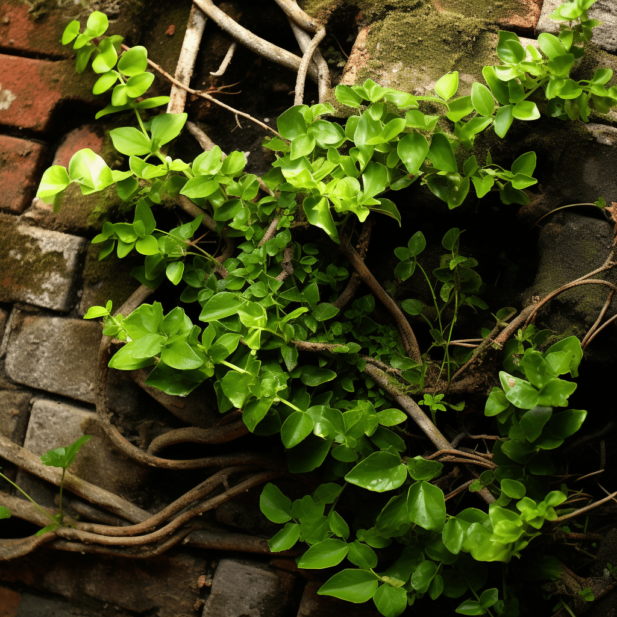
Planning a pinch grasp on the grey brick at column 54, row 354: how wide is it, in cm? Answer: 11.5
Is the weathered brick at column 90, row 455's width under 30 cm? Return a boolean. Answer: True
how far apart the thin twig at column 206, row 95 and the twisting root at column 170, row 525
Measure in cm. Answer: 50.7
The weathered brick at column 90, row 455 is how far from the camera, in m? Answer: 0.755
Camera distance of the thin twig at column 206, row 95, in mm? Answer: 761
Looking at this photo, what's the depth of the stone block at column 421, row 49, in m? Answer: 0.713
